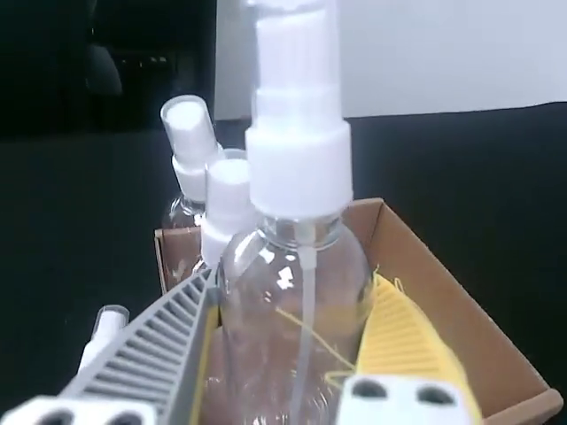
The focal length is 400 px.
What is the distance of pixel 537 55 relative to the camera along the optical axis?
0.657 m

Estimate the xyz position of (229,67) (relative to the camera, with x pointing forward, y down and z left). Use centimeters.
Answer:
(174.5, -60.2, 19.0)

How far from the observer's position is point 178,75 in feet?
5.086

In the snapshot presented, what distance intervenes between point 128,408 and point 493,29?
825 mm

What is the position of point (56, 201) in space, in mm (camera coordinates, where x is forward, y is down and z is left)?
(330, -4, 177)

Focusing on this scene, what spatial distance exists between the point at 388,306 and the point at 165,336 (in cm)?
5.8

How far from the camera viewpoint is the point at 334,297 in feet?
0.319

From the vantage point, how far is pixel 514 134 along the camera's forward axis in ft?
1.750

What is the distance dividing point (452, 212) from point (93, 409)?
0.368 m

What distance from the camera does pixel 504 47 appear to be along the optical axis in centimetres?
69.4

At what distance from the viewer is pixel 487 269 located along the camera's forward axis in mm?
322

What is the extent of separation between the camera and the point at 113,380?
83 millimetres

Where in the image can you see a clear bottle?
(284,252)

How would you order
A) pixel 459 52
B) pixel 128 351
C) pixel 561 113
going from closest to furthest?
pixel 128 351 → pixel 561 113 → pixel 459 52

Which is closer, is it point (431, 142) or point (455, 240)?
point (455, 240)

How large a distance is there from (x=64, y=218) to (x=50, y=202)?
1.00 inches

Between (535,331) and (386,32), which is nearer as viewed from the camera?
(535,331)

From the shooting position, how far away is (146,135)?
430 millimetres
